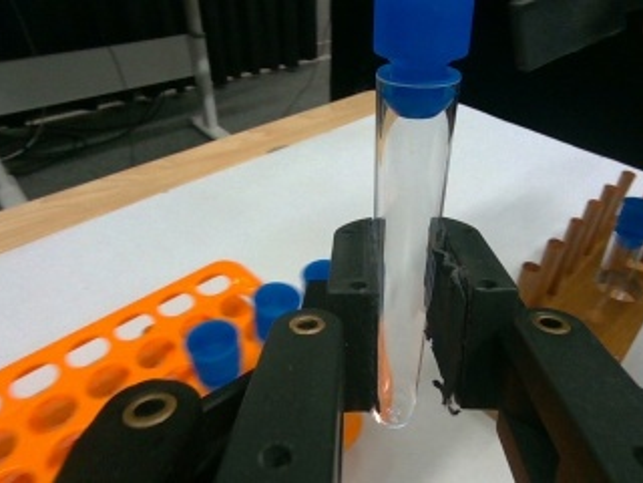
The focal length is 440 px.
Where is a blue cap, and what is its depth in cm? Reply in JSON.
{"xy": [211, 339], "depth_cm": 13.1}
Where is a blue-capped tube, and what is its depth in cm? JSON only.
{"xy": [422, 27], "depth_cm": 5.5}
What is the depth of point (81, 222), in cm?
38.7
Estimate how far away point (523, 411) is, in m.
0.072
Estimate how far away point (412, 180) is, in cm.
6.9
